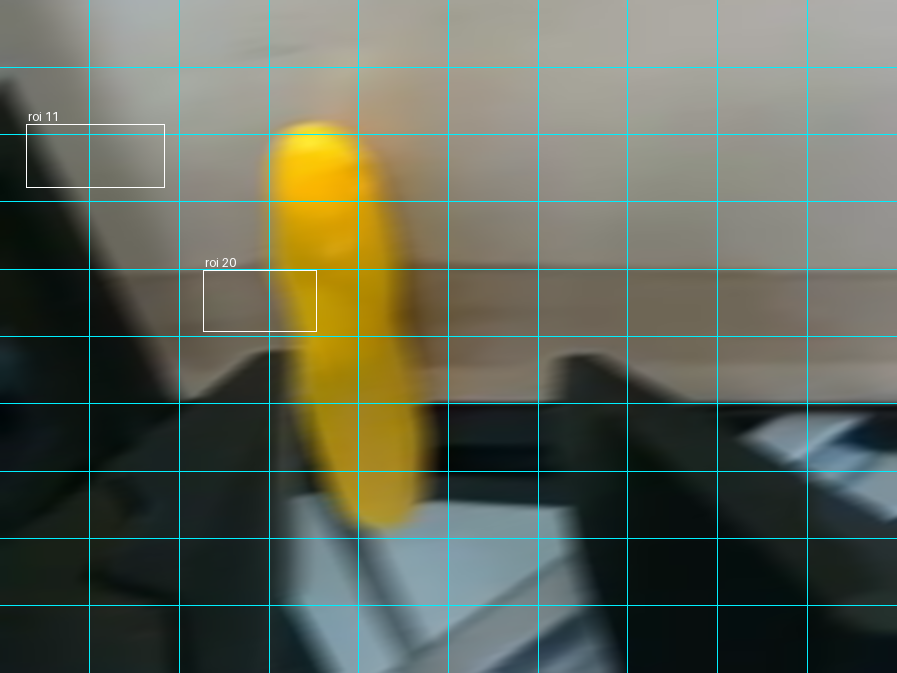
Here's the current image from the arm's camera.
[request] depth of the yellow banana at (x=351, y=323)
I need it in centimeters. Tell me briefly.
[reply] That's 12 centimetres.
